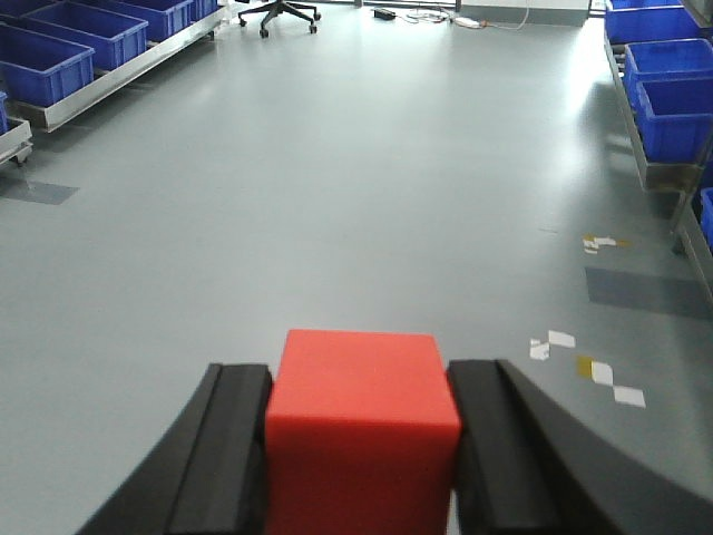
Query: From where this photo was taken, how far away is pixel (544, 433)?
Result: Roughly 84 mm from the viewpoint.
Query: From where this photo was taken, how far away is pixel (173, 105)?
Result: Roughly 8903 mm from the viewpoint.
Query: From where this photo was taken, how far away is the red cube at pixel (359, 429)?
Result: Roughly 92 mm from the viewpoint.
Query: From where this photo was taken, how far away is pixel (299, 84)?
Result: Roughly 9254 mm from the viewpoint.
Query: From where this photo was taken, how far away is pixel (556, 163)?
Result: Roughly 6176 mm from the viewpoint.
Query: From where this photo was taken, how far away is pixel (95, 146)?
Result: Roughly 7520 mm from the viewpoint.
